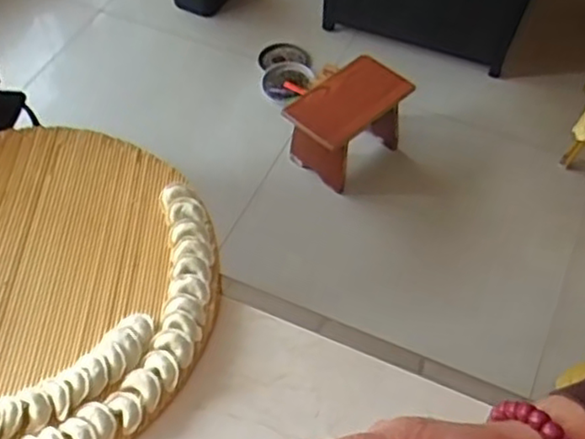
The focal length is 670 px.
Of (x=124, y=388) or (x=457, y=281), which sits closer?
(x=124, y=388)

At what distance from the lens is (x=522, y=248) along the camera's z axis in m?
1.687

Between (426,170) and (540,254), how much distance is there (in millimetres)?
359

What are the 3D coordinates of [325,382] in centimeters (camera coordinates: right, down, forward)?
(4.3, 21.2, 84.6)

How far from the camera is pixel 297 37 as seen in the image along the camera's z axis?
6.713ft

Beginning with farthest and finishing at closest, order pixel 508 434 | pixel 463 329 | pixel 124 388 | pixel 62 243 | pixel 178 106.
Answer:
1. pixel 178 106
2. pixel 463 329
3. pixel 62 243
4. pixel 124 388
5. pixel 508 434

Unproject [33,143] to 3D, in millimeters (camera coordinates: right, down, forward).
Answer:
(-400, -113, 1052)

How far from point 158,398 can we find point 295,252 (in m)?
0.895

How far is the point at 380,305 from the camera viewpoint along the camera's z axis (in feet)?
5.349

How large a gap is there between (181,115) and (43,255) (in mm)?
937

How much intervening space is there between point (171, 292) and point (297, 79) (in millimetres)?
1206

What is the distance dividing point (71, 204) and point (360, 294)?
84.7 centimetres

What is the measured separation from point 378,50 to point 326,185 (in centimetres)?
46.3

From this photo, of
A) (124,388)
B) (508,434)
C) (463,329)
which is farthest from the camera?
(463,329)

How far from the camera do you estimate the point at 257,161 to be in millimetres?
1849

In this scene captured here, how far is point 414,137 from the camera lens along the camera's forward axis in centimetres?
180.0

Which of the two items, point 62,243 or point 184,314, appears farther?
point 62,243

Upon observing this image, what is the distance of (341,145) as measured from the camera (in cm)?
162.0

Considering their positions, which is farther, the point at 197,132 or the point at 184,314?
the point at 197,132

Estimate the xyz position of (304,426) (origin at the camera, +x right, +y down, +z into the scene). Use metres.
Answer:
(0.015, 0.265, 0.827)

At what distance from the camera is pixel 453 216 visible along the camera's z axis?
1722 millimetres

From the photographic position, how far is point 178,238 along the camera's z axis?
94.1 cm

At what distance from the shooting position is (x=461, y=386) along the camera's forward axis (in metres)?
0.840
